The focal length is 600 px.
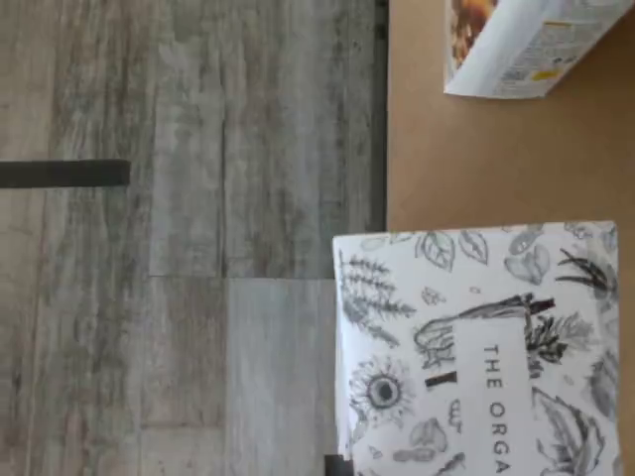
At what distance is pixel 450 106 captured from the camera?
35.0 centimetres

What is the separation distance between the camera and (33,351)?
15.54 inches

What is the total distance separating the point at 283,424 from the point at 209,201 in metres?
0.158

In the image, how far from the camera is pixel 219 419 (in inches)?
15.42

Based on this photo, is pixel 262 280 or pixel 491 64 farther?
pixel 262 280

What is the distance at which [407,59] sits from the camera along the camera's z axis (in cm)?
35.5

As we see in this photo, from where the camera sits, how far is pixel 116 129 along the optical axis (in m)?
0.418

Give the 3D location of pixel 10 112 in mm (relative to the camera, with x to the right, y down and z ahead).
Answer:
(-219, -95, 419)

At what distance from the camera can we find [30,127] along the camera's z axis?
417 millimetres

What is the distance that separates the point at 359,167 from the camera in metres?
0.420

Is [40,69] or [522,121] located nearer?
[522,121]

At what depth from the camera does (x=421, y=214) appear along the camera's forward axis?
1.123ft

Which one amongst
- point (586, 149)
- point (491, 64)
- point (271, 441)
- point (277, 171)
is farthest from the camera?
point (277, 171)

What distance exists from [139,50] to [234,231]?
14.8 centimetres

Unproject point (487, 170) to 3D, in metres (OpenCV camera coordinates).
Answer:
(0.093, -0.045, 0.345)

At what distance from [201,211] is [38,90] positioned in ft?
0.473

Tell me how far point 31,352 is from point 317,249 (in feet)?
0.654

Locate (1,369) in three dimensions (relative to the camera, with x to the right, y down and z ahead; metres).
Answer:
(-0.211, 0.078, 0.392)

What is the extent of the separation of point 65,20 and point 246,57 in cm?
13.1

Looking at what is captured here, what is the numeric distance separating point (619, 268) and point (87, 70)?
37.0cm

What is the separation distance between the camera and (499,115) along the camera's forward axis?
13.74 inches

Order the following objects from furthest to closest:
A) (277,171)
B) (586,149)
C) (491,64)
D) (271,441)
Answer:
(277,171) > (271,441) > (586,149) > (491,64)
